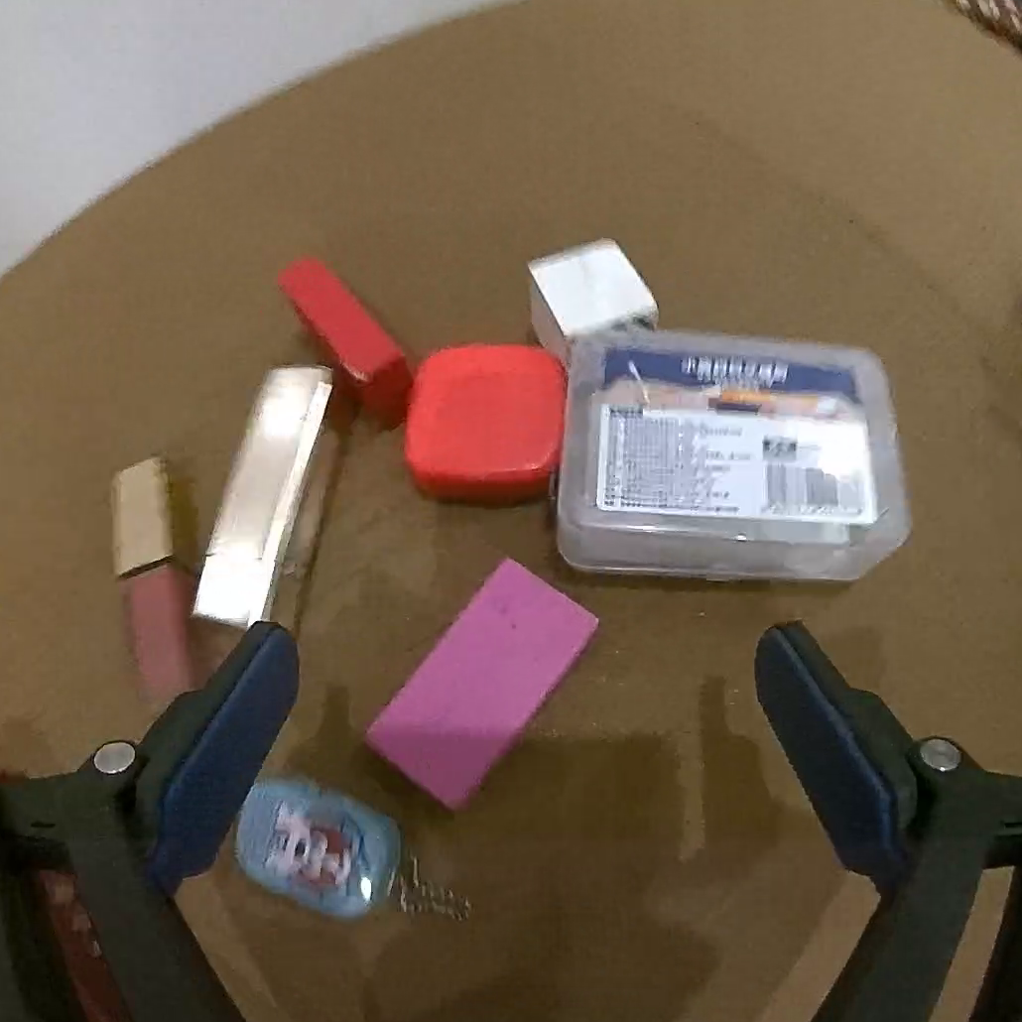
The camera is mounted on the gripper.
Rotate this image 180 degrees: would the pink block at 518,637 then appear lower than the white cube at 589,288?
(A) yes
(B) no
B
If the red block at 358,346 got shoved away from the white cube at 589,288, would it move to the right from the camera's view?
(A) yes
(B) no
B
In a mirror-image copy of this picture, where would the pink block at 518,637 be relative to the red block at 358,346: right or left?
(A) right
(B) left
B
